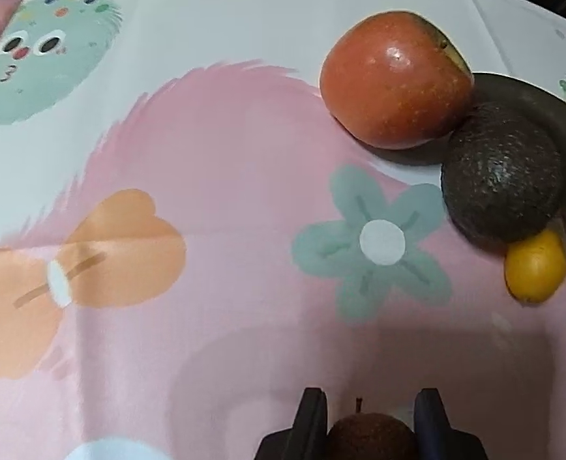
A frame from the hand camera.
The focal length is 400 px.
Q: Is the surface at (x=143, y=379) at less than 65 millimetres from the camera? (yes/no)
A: No
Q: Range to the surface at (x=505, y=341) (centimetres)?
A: 16.0
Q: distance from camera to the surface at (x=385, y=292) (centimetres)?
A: 16.1
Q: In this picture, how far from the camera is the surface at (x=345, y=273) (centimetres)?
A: 16.2
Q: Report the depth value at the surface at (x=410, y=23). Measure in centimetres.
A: 14.9
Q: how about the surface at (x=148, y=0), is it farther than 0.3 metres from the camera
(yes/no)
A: No
